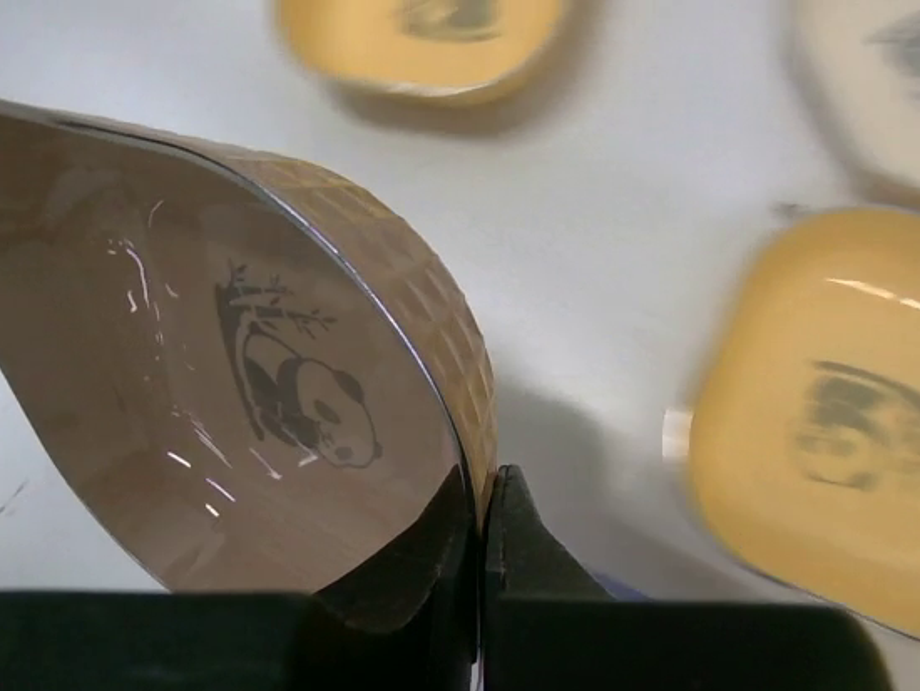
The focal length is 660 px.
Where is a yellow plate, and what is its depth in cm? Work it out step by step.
Location: (860, 459)
Edge pixels: (861, 209), (861, 611)
Span in pixels = 611 - 209 = 402 px
Physical span: about 15.3 cm
Distance from the camera = focal length * physical span / span in pixels = 660 * 15.3 / 402 = 25.1 cm
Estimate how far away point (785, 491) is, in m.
0.264
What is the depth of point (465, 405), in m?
0.119
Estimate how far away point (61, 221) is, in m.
0.151
